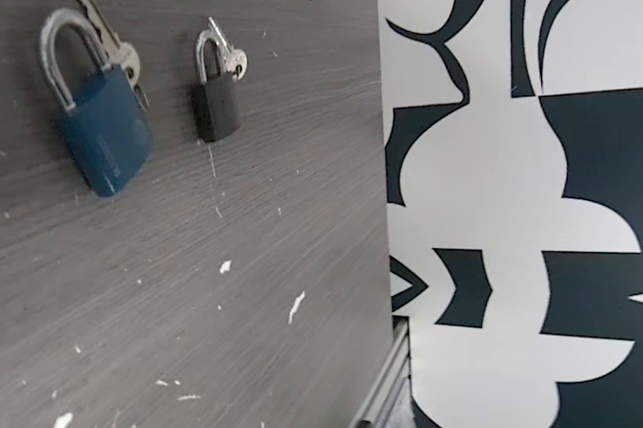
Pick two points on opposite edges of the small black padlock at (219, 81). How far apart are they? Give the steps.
Actual size ~ 5.8 cm
Opposite edges: (217, 140), (222, 33)
Size in pixels = sqrt((222 - 217)**2 + (140 - 33)**2) = 107 px
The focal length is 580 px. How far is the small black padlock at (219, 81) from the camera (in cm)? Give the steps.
Distance = focal length * actual size / size in pixels = 580 * 5.8 / 107 = 31.4 cm
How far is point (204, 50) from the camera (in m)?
0.307
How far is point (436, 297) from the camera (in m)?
0.753
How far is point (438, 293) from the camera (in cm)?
75.0
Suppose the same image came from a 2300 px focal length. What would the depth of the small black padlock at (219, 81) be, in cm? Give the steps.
Distance = focal length * actual size / size in pixels = 2300 * 5.8 / 107 = 124.7 cm
